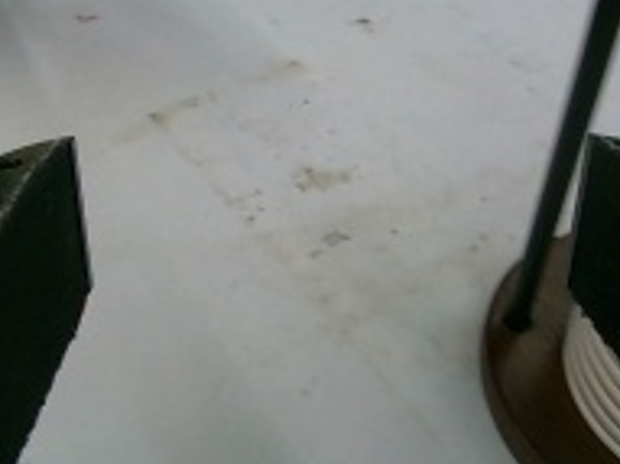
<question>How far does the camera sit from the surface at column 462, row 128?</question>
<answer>It's 29 centimeters away.</answer>
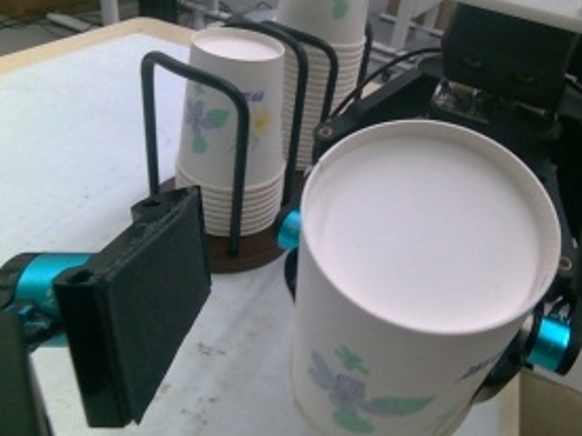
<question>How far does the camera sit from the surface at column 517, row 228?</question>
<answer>It's 10 centimeters away.</answer>
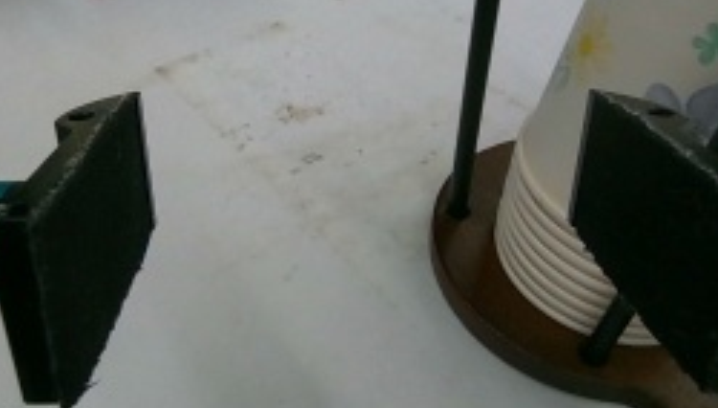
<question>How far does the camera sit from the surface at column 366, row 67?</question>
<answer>It's 31 centimeters away.</answer>
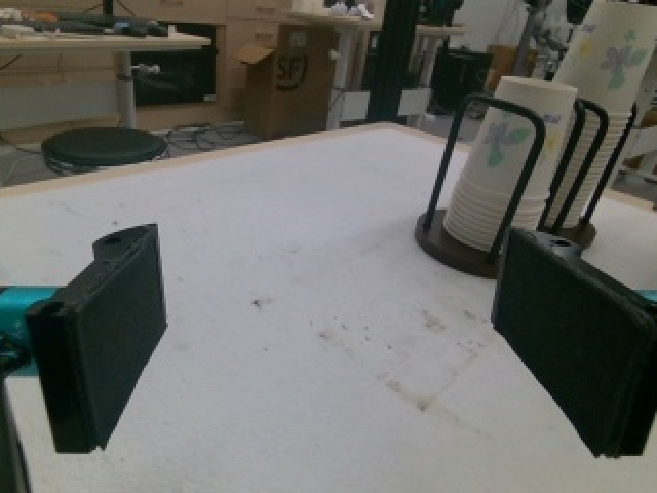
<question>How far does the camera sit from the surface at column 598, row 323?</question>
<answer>It's 8 centimeters away.</answer>
